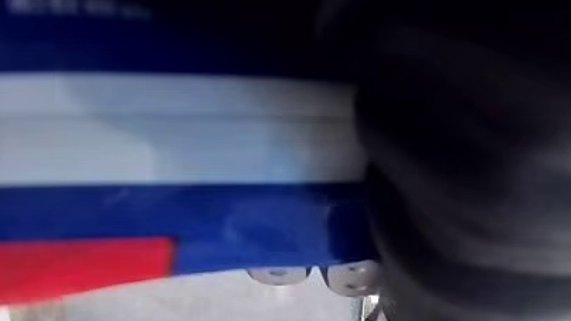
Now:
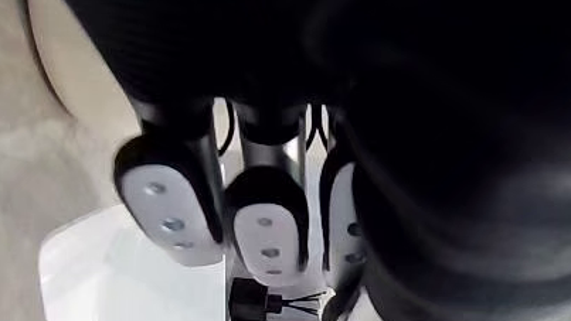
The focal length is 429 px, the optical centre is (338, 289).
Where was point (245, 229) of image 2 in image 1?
moved
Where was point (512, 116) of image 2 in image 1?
on the gripper
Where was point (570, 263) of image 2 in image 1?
on the gripper
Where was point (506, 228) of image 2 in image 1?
on the gripper
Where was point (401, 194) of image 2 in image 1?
on the gripper
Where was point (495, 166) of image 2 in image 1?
on the gripper
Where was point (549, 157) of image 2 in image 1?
on the gripper
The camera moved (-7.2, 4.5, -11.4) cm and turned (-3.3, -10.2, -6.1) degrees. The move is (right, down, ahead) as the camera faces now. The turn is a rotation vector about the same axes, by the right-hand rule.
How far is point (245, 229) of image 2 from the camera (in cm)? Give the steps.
Match in image 1: it moved, so can't triangulate
Depth by eye ≈ 10.3 cm
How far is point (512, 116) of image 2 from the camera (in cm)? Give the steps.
Match in image 1: it moves with the camera, so can't triangulate
Depth by eye ≈ 5.0 cm
